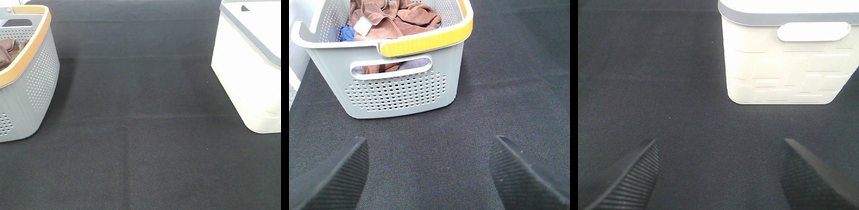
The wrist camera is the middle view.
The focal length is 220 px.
> Tell me if the grey basket at [398, 89] is nearer to the camera than 30cm.
nope
> Tell me if point [363, 93] is nearer to the camera than 80cm.
yep
> Tell me if point [529, 141] is nearer to the camera than 70cm.
yep
